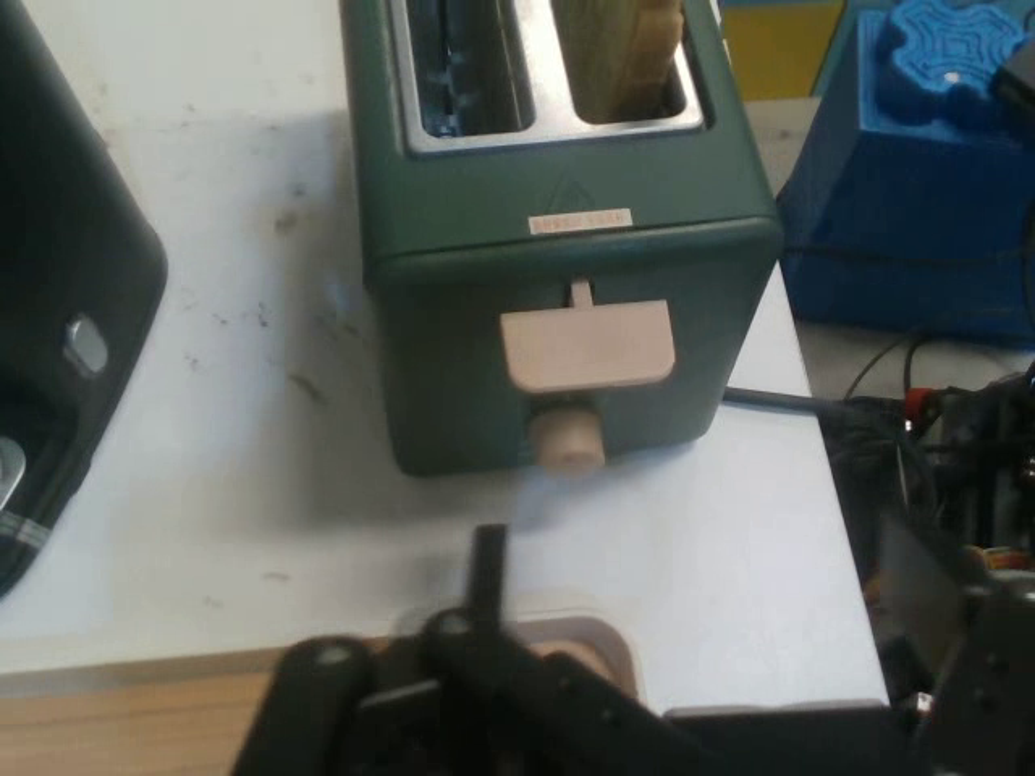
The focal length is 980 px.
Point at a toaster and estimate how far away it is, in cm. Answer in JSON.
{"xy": [484, 307], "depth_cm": 29.7}
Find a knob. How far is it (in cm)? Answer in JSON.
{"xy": [566, 435], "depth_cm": 35.3}
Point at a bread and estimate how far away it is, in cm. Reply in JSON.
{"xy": [623, 49], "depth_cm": 31.9}
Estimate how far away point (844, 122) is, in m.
0.904
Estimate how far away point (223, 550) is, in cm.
39.5
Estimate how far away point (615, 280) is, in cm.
29.6
